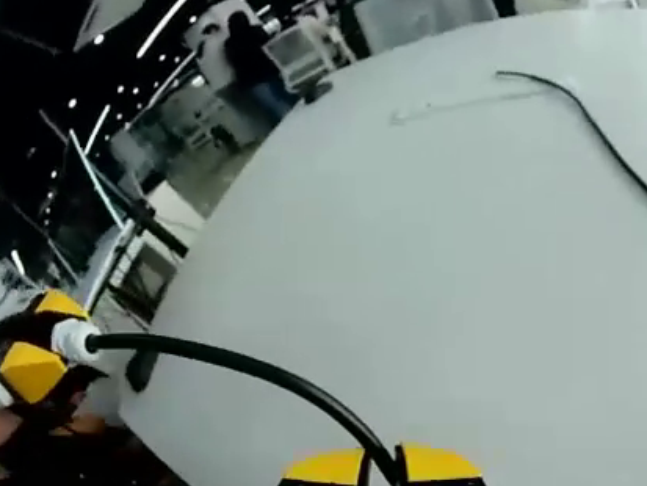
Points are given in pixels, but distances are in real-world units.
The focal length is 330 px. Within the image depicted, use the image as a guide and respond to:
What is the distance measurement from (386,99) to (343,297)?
47.2 cm

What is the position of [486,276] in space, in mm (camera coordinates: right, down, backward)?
(127, 24, -236)

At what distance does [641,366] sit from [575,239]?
0.116 meters

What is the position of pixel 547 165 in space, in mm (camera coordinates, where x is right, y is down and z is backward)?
(219, -86, -272)

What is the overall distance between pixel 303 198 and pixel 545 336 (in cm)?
40.1

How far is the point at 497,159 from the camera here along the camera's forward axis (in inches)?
12.59

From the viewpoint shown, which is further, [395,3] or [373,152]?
[395,3]

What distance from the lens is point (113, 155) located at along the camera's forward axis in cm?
425.5

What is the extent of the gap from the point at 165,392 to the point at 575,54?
0.871 m

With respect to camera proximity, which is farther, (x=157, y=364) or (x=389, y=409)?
(x=157, y=364)

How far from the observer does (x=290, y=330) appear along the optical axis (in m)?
0.333

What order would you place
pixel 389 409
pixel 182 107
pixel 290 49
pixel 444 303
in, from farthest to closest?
pixel 182 107 > pixel 290 49 > pixel 444 303 > pixel 389 409

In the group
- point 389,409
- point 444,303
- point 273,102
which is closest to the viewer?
point 389,409

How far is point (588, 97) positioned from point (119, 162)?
5438 mm

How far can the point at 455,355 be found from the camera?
0.691ft

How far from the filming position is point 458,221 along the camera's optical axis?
0.293 metres

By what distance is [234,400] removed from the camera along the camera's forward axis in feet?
1.030

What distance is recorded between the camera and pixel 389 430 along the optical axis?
0.201m

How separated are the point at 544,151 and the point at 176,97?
16.401 feet

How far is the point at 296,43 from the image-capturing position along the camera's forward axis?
253.5 centimetres

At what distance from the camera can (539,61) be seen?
0.427m

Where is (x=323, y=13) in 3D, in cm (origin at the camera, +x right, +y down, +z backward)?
(-9.6, -240.9, -287.1)

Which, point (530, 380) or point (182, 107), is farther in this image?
point (182, 107)
